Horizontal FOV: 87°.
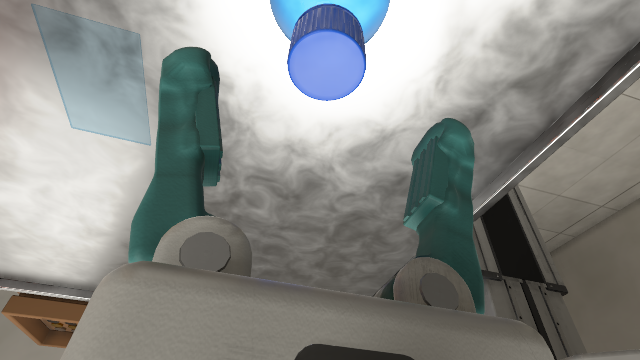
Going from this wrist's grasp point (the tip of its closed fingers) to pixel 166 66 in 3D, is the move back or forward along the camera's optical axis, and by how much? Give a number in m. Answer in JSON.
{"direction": "back", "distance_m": 0.024}

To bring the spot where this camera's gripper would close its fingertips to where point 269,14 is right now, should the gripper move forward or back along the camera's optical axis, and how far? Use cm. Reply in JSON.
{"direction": "forward", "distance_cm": 24.3}

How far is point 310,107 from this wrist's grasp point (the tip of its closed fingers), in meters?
0.340

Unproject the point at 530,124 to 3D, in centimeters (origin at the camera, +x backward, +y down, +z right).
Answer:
(-46.0, -7.5, 28.6)

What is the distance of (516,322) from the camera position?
0.059 meters

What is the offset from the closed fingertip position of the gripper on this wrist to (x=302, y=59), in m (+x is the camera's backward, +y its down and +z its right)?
(-0.022, -0.026, -0.009)

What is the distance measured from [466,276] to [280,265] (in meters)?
0.741

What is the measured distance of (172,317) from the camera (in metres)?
0.043

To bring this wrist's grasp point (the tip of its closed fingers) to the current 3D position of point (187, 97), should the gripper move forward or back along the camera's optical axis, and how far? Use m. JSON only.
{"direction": "back", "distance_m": 0.028}

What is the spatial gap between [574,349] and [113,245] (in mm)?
957

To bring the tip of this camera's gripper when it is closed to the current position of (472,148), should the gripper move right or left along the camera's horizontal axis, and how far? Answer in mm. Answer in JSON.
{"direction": "right", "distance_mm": 49}

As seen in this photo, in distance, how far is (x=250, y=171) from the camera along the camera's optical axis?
1.807ft

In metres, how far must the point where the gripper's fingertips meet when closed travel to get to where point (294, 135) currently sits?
0.373

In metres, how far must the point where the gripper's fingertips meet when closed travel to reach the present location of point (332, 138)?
0.373

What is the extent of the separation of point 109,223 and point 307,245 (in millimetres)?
402

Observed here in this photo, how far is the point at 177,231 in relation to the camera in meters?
0.066

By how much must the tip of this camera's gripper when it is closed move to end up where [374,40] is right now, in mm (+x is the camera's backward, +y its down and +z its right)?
(-260, -132, 59)

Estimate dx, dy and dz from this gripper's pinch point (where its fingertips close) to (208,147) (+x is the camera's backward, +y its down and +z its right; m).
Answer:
(0.037, 0.017, -0.029)

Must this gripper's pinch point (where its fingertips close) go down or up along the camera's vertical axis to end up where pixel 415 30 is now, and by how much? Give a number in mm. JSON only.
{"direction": "up", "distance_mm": 139}

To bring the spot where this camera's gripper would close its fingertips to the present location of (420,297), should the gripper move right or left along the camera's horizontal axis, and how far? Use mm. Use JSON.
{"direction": "right", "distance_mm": 19}
